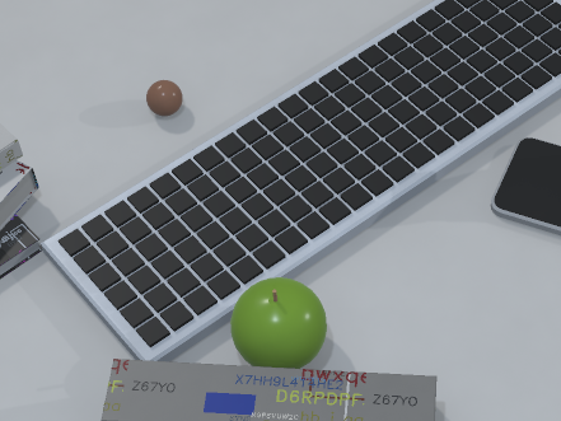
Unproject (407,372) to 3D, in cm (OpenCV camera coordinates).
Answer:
(8.2, 10.4, 89.4)

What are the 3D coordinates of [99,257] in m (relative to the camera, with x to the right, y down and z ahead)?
(-0.122, 0.032, 0.946)

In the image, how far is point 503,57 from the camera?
1.04 meters

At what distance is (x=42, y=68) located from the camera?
42.64 inches

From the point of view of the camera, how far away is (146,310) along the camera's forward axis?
91.6 centimetres

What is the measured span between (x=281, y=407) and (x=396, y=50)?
1.069 ft

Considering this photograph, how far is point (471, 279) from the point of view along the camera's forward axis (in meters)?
0.94

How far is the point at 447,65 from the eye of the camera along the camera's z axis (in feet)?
3.39

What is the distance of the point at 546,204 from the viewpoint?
3.146 feet

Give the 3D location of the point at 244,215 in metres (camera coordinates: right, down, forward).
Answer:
(-0.024, 0.003, 0.959)

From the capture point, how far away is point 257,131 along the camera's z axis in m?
1.01

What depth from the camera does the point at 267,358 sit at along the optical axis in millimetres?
866

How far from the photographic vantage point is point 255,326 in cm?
86.2
